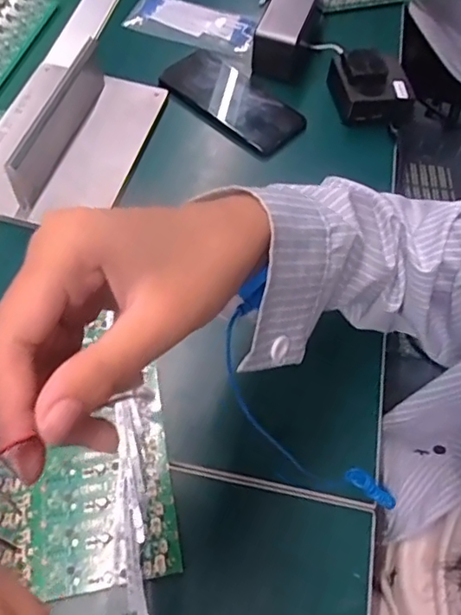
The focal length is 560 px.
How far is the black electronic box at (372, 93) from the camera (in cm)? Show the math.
Edge pixels: (329, 90), (412, 90)
Real size parallel to the image plane ≈ 8.7 cm
Size in pixels = 412 - 329 = 83 px
Distance = focal length * real size / size in pixels = 560 * 8.7 / 83 = 58.7 cm
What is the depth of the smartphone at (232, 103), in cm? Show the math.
Edge pixels: (174, 63), (288, 142)
Real size parallel to the image plane ≈ 14.4 cm
Size in pixels = sqrt((288 - 174)^2 + (142 - 63)^2) = 139 px
Distance = focal length * real size / size in pixels = 560 * 14.4 / 139 = 58.0 cm
